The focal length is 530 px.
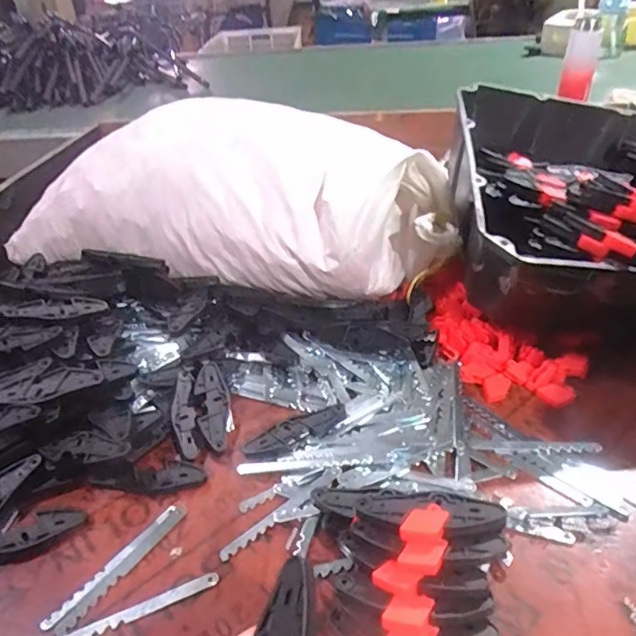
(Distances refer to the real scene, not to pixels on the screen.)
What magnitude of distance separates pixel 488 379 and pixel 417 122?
0.674 meters

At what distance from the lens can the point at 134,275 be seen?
0.793 meters

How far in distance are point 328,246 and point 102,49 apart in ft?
5.161

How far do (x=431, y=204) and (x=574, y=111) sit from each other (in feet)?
1.100

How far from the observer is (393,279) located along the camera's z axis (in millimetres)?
778

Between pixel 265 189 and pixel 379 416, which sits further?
pixel 265 189

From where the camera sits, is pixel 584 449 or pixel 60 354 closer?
pixel 584 449

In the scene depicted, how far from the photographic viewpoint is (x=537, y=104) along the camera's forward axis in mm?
861

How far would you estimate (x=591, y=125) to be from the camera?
2.859 ft

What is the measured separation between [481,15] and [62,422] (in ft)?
8.002

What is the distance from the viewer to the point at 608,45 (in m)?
1.646

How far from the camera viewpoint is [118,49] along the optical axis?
1817 mm

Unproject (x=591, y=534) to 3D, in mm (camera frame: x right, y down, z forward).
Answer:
(261, 206, 493)

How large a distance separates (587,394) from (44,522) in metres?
0.632

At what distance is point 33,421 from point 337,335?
0.376 m

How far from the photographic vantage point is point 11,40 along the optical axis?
1501mm

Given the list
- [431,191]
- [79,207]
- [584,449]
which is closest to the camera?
[584,449]

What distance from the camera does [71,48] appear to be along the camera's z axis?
1.749 metres

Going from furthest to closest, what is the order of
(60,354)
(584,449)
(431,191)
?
(431,191) > (60,354) > (584,449)

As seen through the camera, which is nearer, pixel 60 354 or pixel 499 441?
pixel 499 441

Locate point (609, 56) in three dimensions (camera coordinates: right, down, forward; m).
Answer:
(0.915, -0.821, 1.664)

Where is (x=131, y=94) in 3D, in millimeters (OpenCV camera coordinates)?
(-537, -643, 1553)

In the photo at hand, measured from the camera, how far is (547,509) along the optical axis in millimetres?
514
